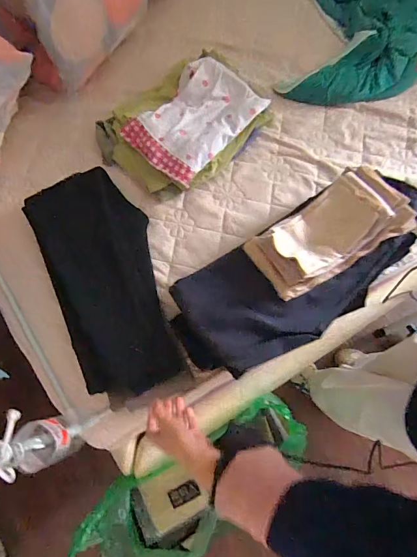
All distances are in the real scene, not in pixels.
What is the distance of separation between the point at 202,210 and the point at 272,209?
0.479ft

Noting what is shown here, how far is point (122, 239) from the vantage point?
74.6 cm

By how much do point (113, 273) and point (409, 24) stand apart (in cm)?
84.0

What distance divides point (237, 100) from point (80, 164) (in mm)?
361

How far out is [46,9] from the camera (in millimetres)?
719

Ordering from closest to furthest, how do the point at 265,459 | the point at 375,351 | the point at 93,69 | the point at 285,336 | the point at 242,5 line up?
the point at 265,459 → the point at 285,336 → the point at 93,69 → the point at 242,5 → the point at 375,351

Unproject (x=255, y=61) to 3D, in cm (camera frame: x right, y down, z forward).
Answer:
(10.8, -49.3, 87.8)

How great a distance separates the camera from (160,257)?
0.754 m

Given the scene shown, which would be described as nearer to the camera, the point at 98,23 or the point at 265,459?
the point at 265,459

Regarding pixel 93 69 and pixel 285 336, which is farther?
pixel 93 69

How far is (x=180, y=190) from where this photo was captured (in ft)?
2.525

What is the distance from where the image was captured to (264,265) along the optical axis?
0.658m

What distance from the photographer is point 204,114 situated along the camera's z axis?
77.9 cm

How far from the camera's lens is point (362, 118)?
0.831 metres

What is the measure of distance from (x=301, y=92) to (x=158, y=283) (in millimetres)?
513

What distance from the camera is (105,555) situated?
30.53 inches

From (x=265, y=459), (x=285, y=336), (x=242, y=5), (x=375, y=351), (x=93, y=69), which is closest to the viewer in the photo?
(x=265, y=459)

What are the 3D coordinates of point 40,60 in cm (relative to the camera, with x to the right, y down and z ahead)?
(-34.7, -44.7, 78.4)

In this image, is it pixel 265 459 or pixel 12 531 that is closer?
pixel 265 459

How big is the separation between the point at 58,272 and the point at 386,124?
29.83 inches

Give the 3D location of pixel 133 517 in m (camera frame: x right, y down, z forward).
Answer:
(-0.190, 0.604, 0.875)

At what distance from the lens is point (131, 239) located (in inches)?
29.54

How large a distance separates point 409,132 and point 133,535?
44.10 inches
